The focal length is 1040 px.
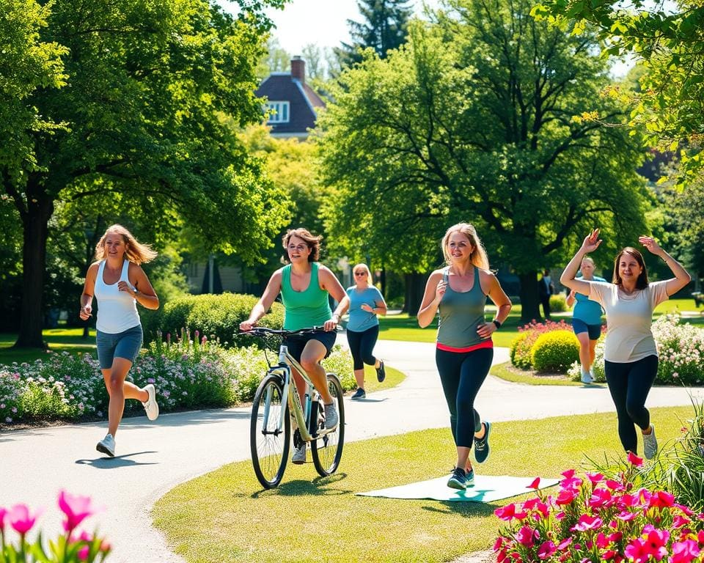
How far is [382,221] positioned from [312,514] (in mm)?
35409

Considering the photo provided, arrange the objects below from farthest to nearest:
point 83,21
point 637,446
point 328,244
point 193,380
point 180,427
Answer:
point 328,244
point 83,21
point 193,380
point 180,427
point 637,446

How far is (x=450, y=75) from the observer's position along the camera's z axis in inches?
1654

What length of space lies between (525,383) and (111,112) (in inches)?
363

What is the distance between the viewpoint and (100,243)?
1007cm

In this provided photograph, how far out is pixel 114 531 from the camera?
6.60 m

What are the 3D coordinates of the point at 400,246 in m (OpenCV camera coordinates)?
(1.94, -1.40, 41.88)

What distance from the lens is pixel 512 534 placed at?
204 inches

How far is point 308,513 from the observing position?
709 cm

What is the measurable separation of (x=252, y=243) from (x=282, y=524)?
16572mm

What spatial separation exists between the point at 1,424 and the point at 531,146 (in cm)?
3398

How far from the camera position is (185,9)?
22.8m

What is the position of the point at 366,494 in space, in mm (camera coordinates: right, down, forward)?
(107, 1593, 7766)

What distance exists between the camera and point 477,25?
143ft

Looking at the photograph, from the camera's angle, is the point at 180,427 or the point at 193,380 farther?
the point at 193,380

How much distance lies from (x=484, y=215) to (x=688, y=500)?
122 feet

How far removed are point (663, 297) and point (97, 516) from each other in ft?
15.5

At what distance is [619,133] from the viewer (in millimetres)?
41406

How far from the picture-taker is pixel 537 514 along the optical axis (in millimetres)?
5500

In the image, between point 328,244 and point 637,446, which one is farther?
point 328,244

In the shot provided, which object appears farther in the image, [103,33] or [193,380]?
[103,33]

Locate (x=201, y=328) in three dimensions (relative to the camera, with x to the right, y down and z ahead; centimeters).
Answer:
(-312, 96, 2147)

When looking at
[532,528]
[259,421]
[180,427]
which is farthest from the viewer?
[180,427]
